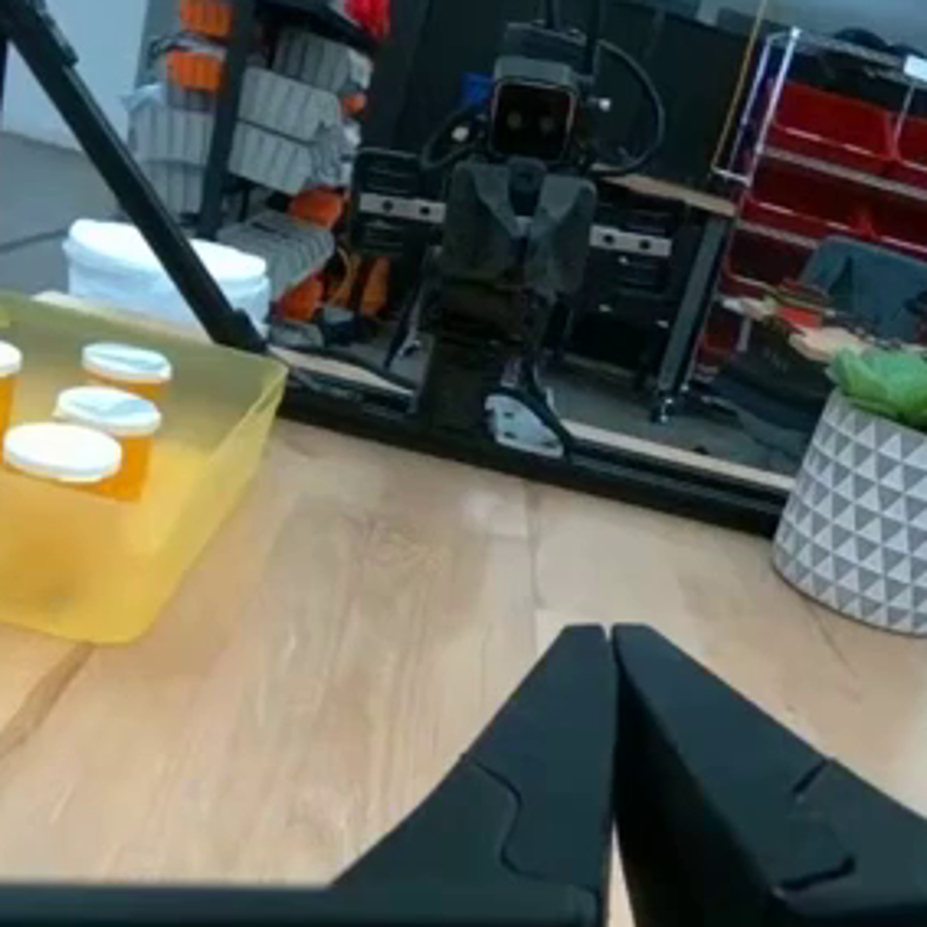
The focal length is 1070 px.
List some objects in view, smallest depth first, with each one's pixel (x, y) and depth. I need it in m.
1. orange storage bin: [198, 70]; 2.475 m
2. red storage bin: [810, 122]; 4.196 m
3. red storage bin: [791, 201]; 4.235 m
4. red storage bin: [764, 260]; 4.241 m

